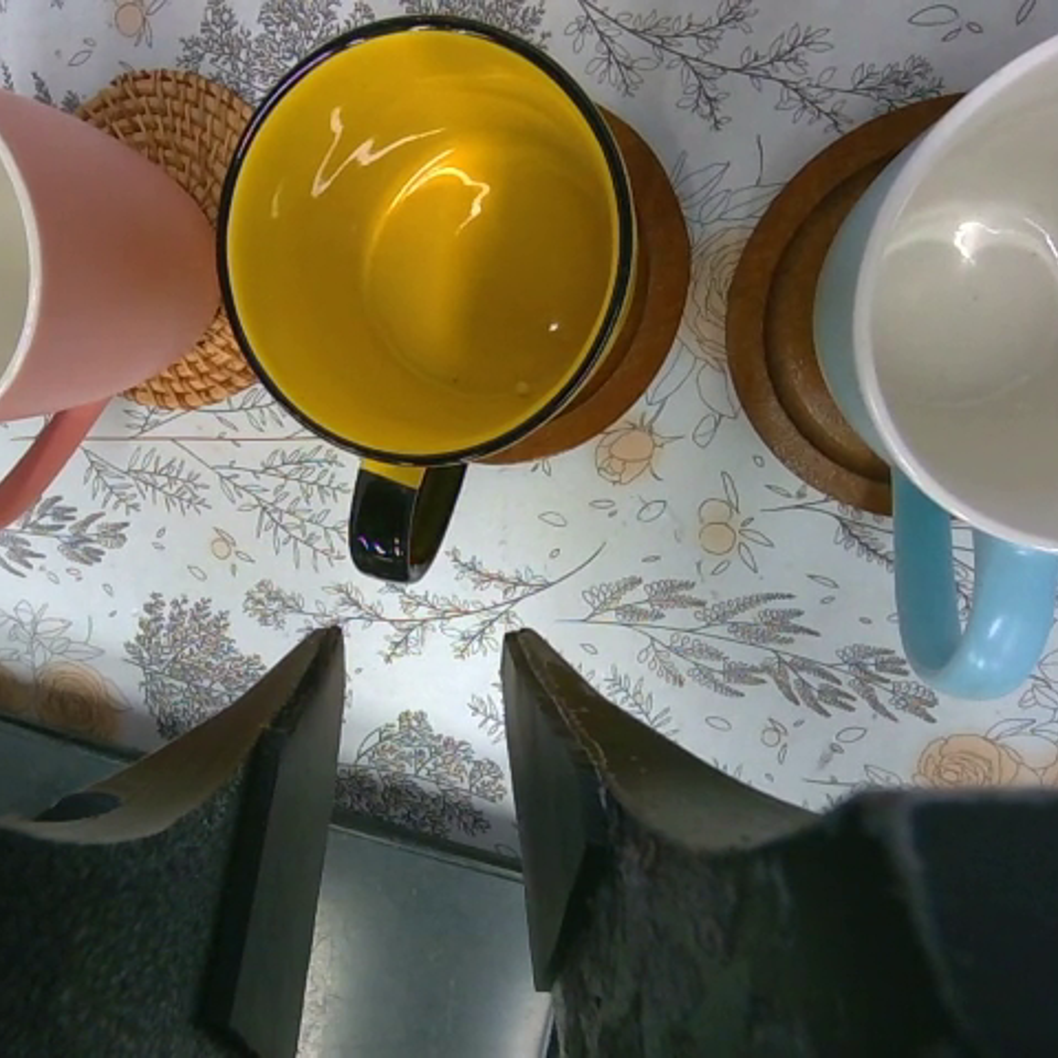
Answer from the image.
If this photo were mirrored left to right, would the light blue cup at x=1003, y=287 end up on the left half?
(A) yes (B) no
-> A
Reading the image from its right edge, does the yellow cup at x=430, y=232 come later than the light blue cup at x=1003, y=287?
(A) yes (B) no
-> A
